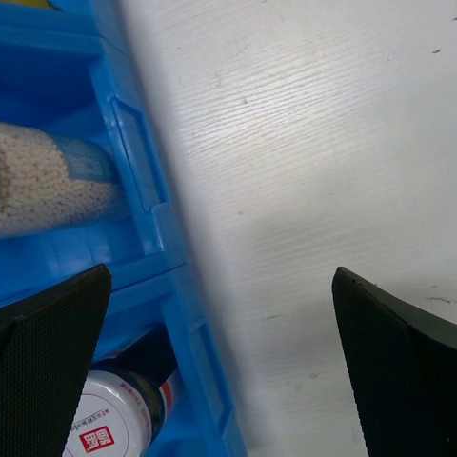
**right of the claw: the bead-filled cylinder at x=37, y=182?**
no

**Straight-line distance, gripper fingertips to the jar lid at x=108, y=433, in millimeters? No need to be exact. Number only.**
124

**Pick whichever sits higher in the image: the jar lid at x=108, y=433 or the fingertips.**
the fingertips

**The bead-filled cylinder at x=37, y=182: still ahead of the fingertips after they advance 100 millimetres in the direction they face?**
no

